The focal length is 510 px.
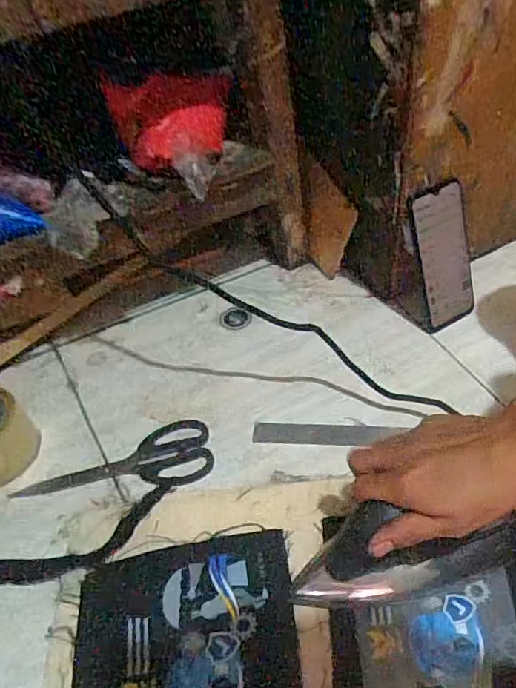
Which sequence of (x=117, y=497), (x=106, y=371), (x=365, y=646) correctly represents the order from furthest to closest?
(x=106, y=371) > (x=117, y=497) > (x=365, y=646)

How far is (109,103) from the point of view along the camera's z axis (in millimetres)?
560

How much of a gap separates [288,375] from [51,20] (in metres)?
0.348

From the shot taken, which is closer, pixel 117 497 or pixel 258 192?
pixel 117 497

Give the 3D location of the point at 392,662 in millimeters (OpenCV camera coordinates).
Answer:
(101, 244, 337)

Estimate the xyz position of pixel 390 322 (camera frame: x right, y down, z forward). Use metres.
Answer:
(0.165, -0.021, 0.626)

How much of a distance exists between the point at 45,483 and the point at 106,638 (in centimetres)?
18.9

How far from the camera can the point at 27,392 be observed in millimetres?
620

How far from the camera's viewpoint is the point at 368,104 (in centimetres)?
54.6

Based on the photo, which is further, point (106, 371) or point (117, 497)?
point (106, 371)

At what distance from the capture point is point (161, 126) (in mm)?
584

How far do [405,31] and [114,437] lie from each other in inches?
17.88

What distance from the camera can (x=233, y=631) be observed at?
14.79 inches

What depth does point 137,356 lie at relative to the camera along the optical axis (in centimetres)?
64.1

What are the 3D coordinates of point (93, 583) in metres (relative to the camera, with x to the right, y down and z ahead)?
(-0.137, 0.206, 0.432)

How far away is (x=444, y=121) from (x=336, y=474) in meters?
0.362

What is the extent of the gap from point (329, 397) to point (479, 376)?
6.78 inches

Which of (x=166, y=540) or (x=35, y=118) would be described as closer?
(x=166, y=540)

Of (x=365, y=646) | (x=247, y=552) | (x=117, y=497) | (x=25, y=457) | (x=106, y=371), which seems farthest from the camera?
(x=106, y=371)

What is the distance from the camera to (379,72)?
1.696ft

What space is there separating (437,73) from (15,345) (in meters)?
0.515

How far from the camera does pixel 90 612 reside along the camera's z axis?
41.1 cm

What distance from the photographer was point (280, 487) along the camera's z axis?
0.461 m
